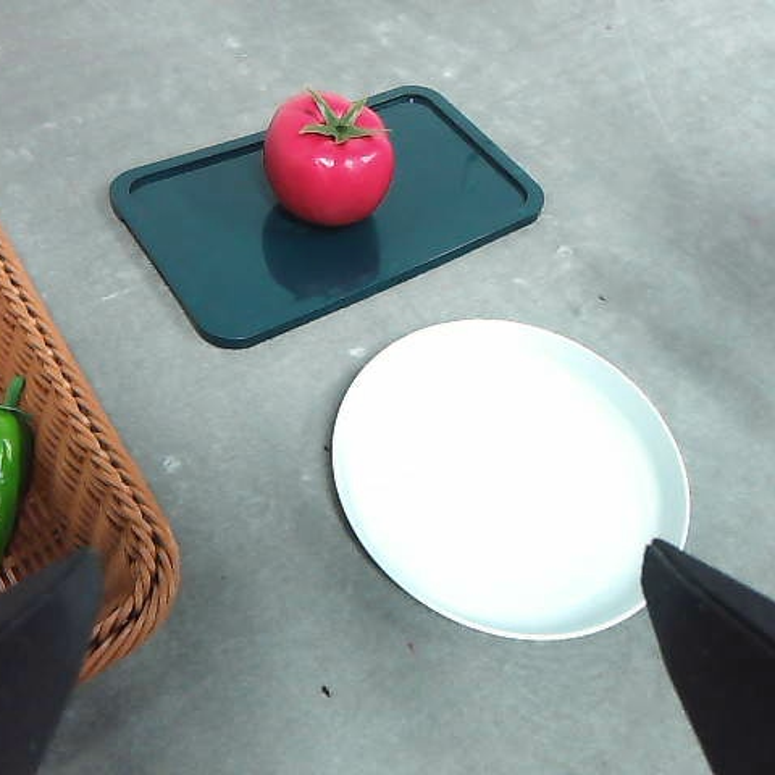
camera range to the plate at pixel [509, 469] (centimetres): 39.2
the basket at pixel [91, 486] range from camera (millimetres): 307
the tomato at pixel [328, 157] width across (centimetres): 8.1
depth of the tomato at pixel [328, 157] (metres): 0.436
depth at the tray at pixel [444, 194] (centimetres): 51.8
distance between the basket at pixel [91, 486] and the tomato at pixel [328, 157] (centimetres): 23.8
